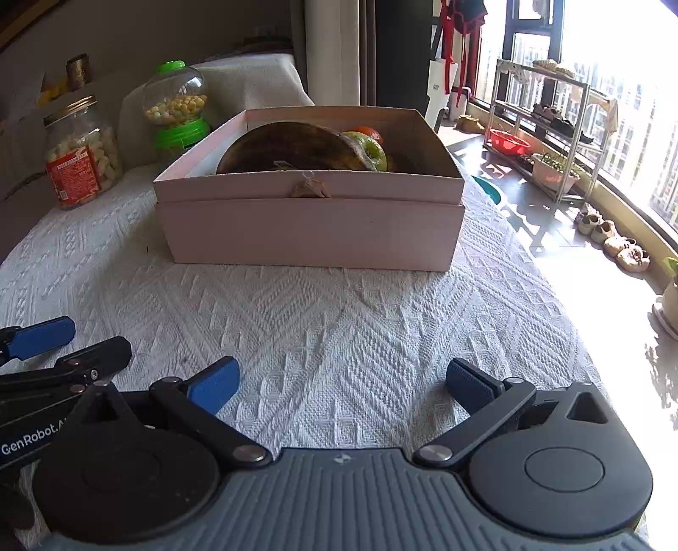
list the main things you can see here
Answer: gripper, pink box, fruit, jars, tablecloth, metal rack, shoes, window
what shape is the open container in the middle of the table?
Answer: it's rectangular.
Find the distance between point (x=243, y=84) and the camera.
Answer: It's 0.314 m away.
Along the viewing direction, how far away is the box at (x=309, y=229)?
Answer: It's about 0.190 m away.
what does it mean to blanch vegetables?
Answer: boil briefly, then chill in ice water
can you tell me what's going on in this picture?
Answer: a robot gripper is open in front of a cloth-covered table holding a pink box of fruit and two jars, with a sunny window and a shoe rack off to the right.
